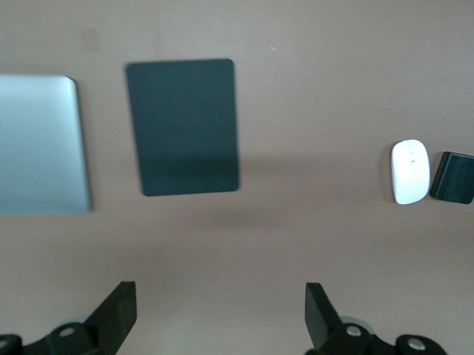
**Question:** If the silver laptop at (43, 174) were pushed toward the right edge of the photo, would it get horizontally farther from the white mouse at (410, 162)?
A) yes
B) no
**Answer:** B

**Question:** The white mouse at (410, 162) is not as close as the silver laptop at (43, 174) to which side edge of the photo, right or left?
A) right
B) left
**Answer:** B

